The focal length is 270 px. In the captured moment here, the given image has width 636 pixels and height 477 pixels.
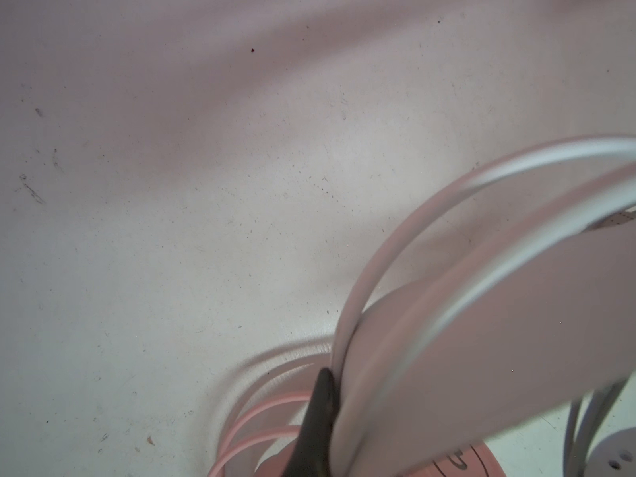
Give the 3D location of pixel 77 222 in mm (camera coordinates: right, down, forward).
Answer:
(-175, -11, 209)

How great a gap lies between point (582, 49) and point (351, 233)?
230 millimetres

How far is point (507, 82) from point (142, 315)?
1.093 ft

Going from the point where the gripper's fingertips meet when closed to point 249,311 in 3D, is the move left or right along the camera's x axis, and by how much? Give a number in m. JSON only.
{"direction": "left", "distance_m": 0.060}

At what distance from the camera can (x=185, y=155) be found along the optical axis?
203 millimetres

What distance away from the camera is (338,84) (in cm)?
19.7

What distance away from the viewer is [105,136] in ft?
0.661

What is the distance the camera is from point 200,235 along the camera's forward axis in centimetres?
21.1

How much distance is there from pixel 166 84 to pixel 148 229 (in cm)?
9.9

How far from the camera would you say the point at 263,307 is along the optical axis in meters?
0.219

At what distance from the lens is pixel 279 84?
0.197 m

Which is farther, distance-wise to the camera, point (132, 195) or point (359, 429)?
point (132, 195)

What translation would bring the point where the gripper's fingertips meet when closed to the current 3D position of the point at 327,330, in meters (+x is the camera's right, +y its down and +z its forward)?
(0.002, 0.022, 0.127)

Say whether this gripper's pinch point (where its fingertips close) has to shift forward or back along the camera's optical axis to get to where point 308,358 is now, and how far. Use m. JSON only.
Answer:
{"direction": "forward", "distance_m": 0.130}

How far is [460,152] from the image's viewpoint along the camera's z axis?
0.204 metres

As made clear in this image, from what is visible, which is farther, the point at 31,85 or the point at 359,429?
the point at 31,85

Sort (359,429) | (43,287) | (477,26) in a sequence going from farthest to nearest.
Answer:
1. (43,287)
2. (477,26)
3. (359,429)

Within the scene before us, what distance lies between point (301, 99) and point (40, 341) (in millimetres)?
261

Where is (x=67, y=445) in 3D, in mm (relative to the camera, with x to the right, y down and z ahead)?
(-199, 154, 232)

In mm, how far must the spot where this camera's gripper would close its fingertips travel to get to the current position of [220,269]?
147

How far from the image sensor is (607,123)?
202 millimetres

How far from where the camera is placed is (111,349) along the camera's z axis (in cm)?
22.2

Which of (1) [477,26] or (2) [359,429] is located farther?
(1) [477,26]

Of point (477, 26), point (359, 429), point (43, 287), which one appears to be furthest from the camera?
point (43, 287)

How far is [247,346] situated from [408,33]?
0.259 metres

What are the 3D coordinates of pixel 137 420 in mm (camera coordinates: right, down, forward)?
(-145, 138, 230)

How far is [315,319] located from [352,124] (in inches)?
5.81
